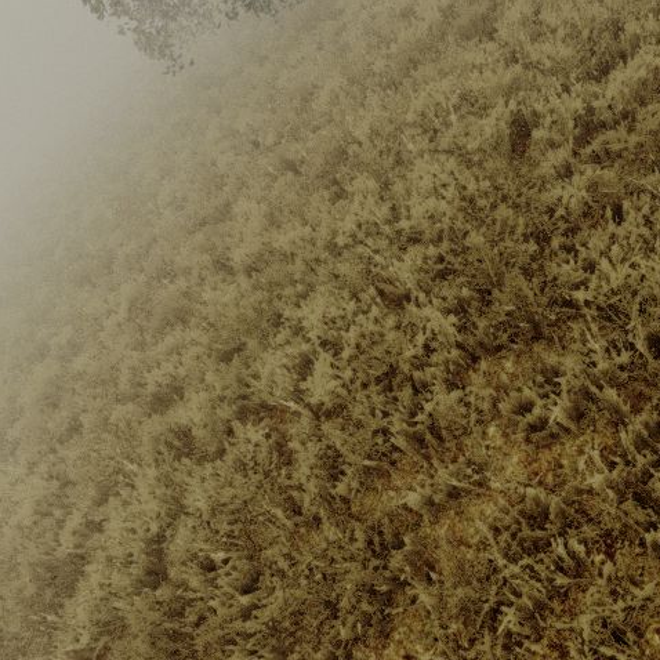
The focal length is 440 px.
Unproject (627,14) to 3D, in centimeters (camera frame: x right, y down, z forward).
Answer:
(312, -332, 446)

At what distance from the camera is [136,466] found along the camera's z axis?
498 centimetres

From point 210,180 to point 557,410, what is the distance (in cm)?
747

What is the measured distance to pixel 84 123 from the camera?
3042 centimetres

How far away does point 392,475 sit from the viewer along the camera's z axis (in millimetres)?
3478

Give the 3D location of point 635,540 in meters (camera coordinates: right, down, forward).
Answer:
(1.70, 1.16, 2.52)

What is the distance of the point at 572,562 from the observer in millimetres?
2515

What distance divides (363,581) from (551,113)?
15.2ft

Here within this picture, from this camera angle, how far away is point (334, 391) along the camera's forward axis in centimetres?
397

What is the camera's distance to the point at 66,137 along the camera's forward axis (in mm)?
34564

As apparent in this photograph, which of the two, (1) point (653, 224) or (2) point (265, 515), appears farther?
(2) point (265, 515)

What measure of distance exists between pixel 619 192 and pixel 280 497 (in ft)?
12.2

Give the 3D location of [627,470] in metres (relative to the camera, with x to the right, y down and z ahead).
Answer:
(1.66, 0.77, 2.51)

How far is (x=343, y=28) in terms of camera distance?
978cm

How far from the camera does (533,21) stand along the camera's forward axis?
5.64 meters

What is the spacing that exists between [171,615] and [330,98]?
25.2 feet

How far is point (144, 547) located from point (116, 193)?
11.3 meters

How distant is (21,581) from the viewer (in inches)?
186

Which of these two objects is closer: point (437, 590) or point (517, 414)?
point (437, 590)

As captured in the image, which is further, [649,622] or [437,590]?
[437,590]

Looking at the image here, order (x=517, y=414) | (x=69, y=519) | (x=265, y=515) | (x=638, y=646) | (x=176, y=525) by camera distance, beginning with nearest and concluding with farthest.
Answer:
(x=638, y=646) < (x=517, y=414) < (x=265, y=515) < (x=176, y=525) < (x=69, y=519)

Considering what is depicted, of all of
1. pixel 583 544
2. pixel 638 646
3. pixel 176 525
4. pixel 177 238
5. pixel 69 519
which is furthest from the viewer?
pixel 177 238
